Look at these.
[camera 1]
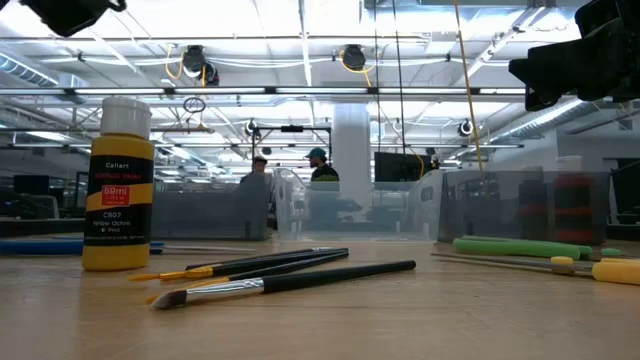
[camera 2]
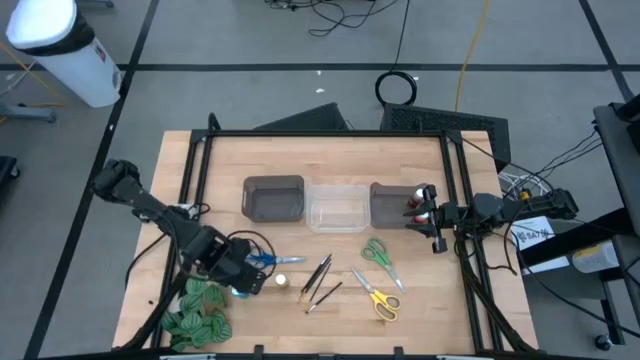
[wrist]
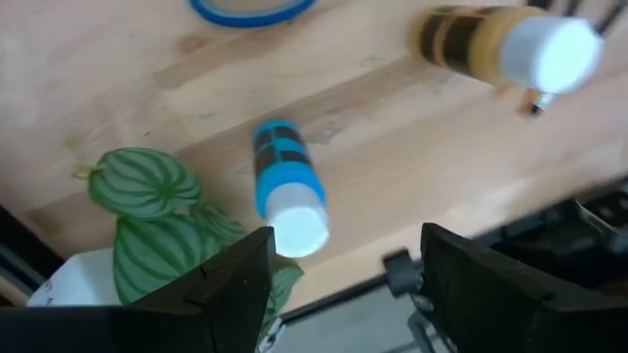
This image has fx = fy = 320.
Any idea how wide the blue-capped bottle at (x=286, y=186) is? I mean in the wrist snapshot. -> 0.032 m.
